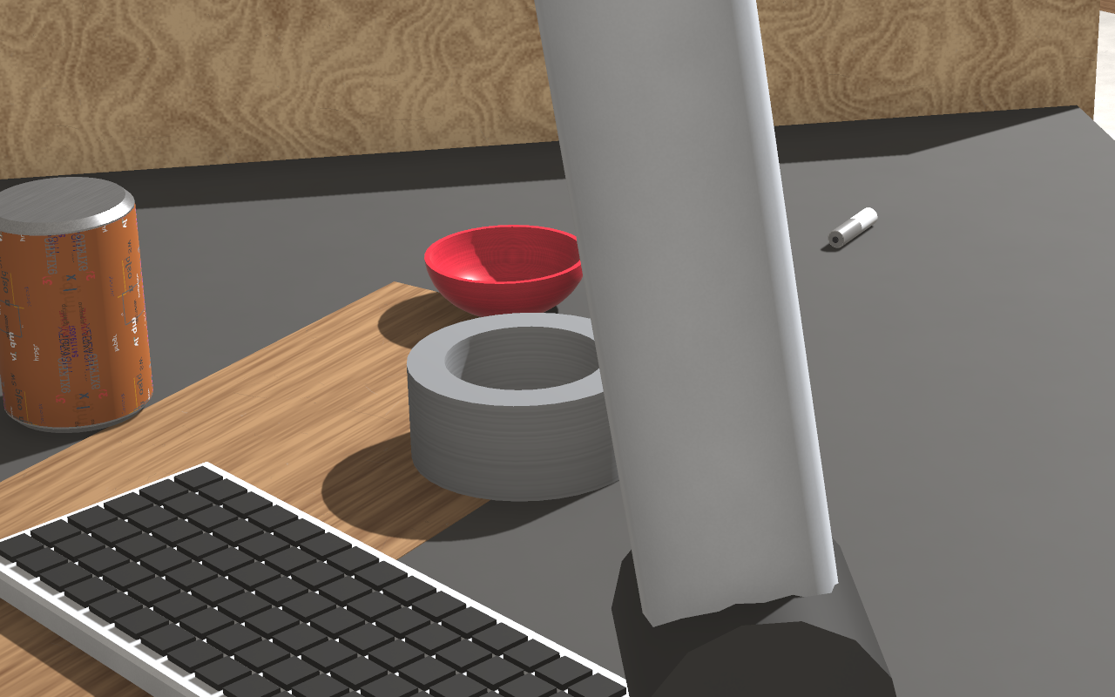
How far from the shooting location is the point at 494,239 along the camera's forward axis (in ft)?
4.680

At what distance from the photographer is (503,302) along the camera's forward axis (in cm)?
135.4

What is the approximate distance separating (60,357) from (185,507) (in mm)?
139

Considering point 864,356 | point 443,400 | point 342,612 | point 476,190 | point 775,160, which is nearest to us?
point 775,160

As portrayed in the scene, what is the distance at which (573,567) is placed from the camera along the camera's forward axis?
3.676 feet

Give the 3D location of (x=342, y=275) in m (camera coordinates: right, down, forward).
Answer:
(-0.121, -0.041, 1.450)

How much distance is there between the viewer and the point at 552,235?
1418mm

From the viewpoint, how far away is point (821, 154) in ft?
5.320

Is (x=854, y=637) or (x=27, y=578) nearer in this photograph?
(x=854, y=637)

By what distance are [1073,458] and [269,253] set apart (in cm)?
50.7

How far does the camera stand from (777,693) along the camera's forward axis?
28.72 inches

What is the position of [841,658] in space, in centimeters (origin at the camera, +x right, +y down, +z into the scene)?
(8.0, 8.8, 72.7)

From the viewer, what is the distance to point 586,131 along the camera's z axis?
68.4 centimetres

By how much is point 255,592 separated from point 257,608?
0.056ft

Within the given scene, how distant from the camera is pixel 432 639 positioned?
40.57 inches

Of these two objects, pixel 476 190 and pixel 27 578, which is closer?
pixel 27 578

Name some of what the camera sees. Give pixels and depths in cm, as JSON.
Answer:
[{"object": "keyboard", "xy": [266, 604], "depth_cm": 106.1}, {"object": "can", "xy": [71, 306], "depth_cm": 123.4}]

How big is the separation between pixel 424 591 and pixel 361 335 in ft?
1.056
